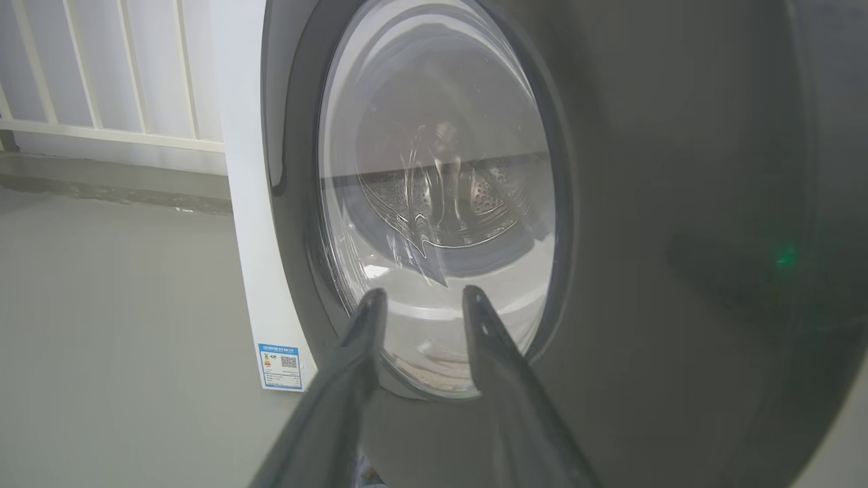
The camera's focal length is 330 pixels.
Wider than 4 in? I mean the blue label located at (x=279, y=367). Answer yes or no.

No.

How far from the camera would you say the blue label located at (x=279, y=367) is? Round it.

Roughly 23 in.

